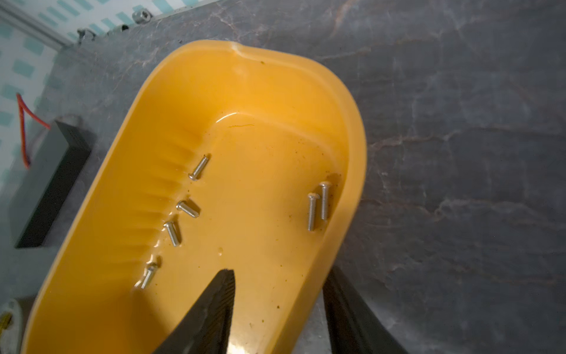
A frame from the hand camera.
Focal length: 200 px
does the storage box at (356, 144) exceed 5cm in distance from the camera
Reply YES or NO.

YES

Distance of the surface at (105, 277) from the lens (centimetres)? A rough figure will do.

17cm

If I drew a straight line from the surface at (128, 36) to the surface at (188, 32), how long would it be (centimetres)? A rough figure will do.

17cm

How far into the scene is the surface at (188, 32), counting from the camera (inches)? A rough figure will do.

10in

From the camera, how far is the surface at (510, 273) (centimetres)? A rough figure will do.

9cm

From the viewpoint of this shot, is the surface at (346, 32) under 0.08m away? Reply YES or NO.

NO

